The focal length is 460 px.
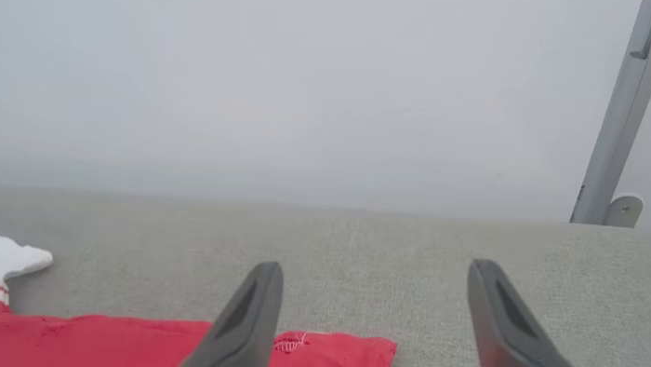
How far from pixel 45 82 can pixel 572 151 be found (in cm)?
66.4

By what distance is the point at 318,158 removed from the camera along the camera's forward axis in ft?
1.997

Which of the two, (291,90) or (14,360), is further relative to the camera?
(291,90)

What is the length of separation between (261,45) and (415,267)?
1.054 feet

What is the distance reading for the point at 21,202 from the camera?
0.458m

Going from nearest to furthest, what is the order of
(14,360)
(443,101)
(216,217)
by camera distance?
(14,360), (216,217), (443,101)

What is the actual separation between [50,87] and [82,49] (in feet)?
0.247

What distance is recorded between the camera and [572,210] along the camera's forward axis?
0.599 metres

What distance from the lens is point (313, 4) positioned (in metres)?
0.499

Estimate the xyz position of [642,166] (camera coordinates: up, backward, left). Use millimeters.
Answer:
(23, -582, -427)

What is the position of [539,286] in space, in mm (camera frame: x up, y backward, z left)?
(-77, -327, -160)

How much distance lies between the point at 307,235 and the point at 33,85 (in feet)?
1.447

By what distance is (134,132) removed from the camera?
622 millimetres

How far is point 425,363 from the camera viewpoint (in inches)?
10.99

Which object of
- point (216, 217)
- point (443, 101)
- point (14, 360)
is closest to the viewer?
point (14, 360)

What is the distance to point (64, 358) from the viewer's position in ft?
0.985

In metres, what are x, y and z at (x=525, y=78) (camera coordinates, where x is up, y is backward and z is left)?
(0.120, -0.511, -0.231)

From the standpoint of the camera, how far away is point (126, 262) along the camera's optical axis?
0.373m

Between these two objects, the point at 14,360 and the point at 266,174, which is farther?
the point at 266,174

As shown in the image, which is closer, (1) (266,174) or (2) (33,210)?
(2) (33,210)

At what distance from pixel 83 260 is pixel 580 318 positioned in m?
0.377

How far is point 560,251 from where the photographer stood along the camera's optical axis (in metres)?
0.356

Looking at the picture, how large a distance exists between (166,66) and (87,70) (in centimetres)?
10.0
